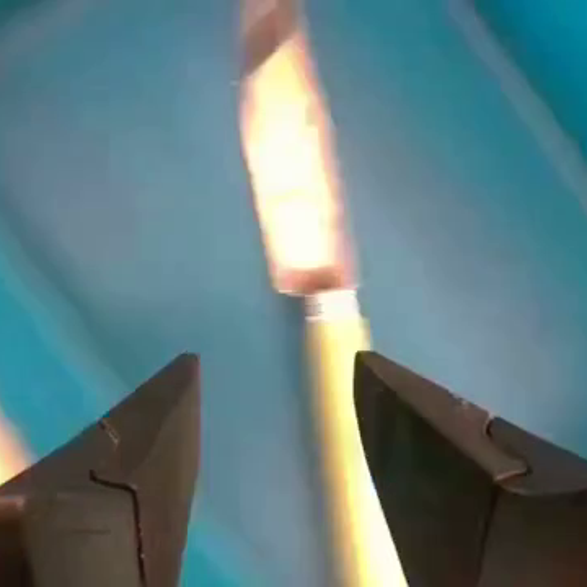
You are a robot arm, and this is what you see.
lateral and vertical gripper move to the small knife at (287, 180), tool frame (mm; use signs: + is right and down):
[5, -29]
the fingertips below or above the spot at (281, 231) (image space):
below
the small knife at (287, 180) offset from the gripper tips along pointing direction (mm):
76
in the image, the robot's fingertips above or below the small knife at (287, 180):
below
